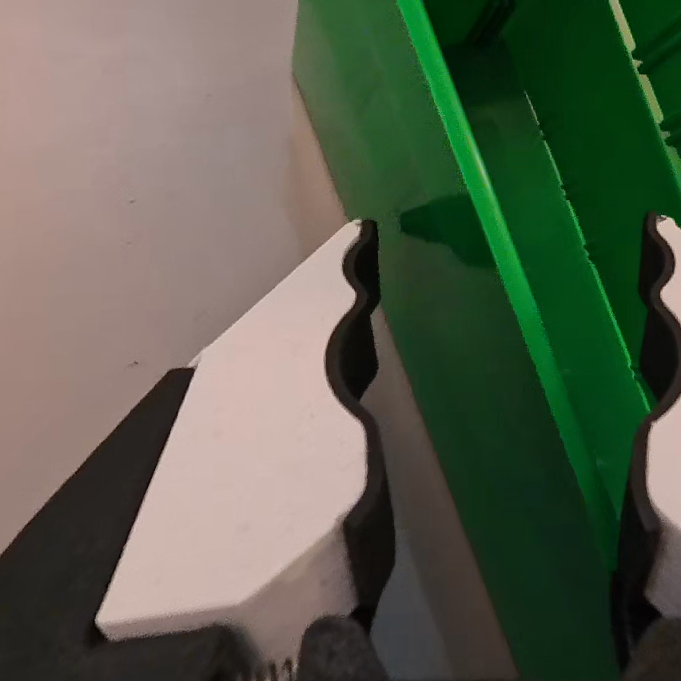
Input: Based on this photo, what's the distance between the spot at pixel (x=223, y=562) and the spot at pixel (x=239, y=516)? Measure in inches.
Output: 0.2
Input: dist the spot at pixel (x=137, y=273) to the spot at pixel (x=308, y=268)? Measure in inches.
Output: 3.3
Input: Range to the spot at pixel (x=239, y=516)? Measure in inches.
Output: 3.0
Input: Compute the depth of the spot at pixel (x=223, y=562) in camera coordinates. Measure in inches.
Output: 2.9
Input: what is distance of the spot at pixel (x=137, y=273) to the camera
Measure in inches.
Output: 7.4
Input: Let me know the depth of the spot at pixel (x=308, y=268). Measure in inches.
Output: 4.6
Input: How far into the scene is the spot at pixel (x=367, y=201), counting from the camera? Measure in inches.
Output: 6.5
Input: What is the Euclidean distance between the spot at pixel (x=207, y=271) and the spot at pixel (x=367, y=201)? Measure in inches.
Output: 2.0
